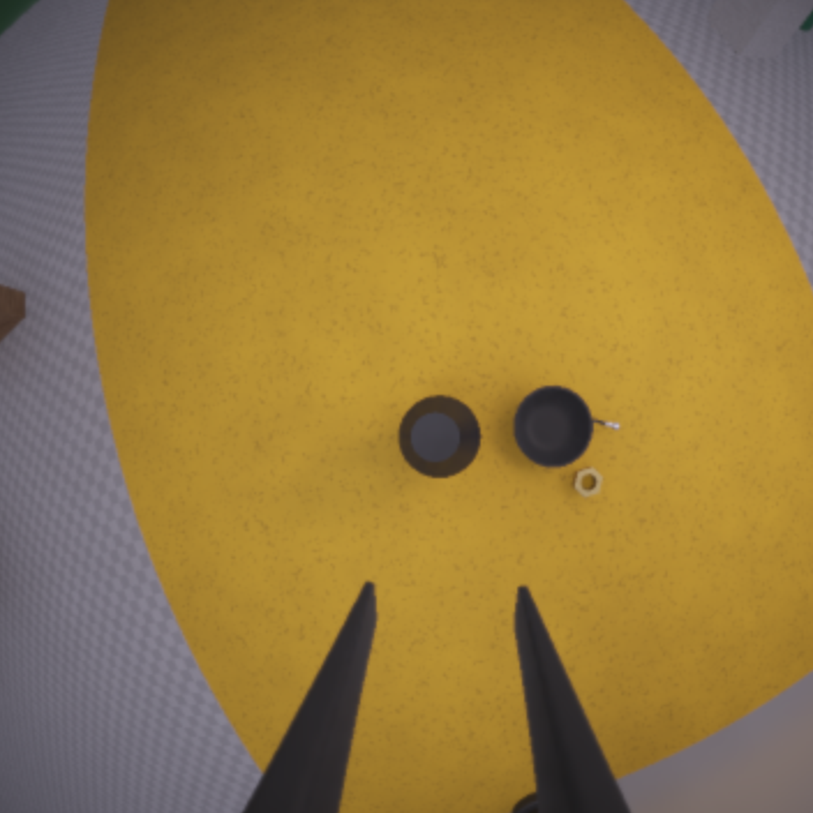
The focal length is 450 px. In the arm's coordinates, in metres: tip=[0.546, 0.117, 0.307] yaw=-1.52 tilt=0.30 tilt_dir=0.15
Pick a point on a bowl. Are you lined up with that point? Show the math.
Bowl: at (553, 426)
Spot straight below the gripper: (457, 485)
Offset right in the picture ≈ 0.091 m
Offset up in the picture ≈ 0.059 m
Picture right, in the arm's axes = (cos(yaw), sin(yaw)) = (cos(-1.52), sin(-1.52)) = (0.051, -0.999)
Picture up, in the arm's axes = (-sin(yaw), cos(yaw)) = (0.999, 0.051)
Move = offset right × picture right + offset up × picture up = 0.091 × (0.051, -0.999) + 0.059 × (0.999, 0.051) = (0.064, -0.088) m
Target = tip + move = (0.546, 0.117) + (0.064, -0.088) = (0.610, 0.029) m
Length of the move = √(0.064² + (-0.088)²) = 0.109 m
Lined up (within 0.02 m)? 0.109 ≥ 0.02, so no
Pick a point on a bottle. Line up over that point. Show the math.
Bottle: at (439, 437)
Spot straight below the gripper: (457, 485)
Offset right in the picture ≈ -0.011 m
Offset up in the picture ≈ 0.048 m
Picture right, in the arm's axes = (cos(yaw), sin(yaw)) = (cos(-1.52), sin(-1.52)) = (0.051, -0.999)
Picture up, in the arm's axes = (-sin(yaw), cos(yaw)) = (0.999, 0.051)
Move = offset right × picture right + offset up × picture up = -0.011 × (0.051, -0.999) + 0.048 × (0.999, 0.051) = (0.047, 0.013) m
Target = tip + move = (0.546, 0.117) + (0.047, 0.013) = (0.593, 0.130) m
Length of the move = √(0.047² + 0.013²) = 0.049 m
Lined up before the move (within 0.02 m)? 0.049 ≥ 0.02, so no
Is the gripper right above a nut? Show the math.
Nut: at (594, 486)
Spot straight below the gripper: (457, 485)
Offset right in the picture ≈ 0.133 m
Offset up in the picture ≈ 0.002 m
Picture right, in the arm's axes = (cos(yaw), sin(yaw)) = (cos(-1.52), sin(-1.52)) = (0.051, -0.999)
Picture up, in the arm's axes = (-sin(yaw), cos(yaw)) = (0.999, 0.051)
Move = offset right × picture right + offset up × picture up = 0.133 × (0.051, -0.999) + 0.002 × (0.999, 0.051) = (0.009, -0.133) m
Target = tip + move = (0.546, 0.117) + (0.009, -0.133) = (0.555, -0.016) m
Length of the move = √(0.009² + (-0.133)²) = 0.133 m
Lined up (within 0.02 m)? 0.133 ≥ 0.02, so no
